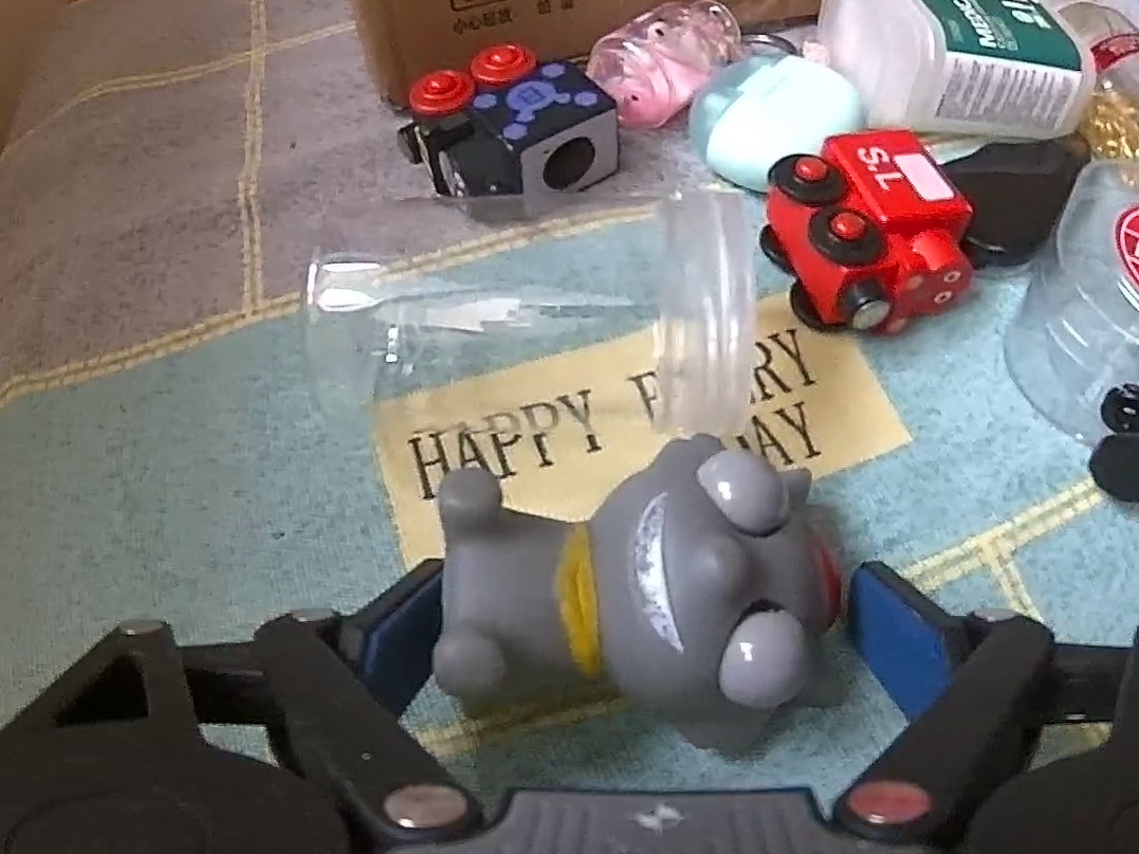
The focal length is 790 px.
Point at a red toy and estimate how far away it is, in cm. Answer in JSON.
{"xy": [868, 222], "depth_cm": 18.4}
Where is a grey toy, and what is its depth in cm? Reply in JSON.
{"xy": [698, 591], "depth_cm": 11.9}
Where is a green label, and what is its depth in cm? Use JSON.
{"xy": [992, 17], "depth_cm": 22.3}
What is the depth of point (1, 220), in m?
0.215
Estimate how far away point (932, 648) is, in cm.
11.2
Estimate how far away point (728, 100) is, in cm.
22.2
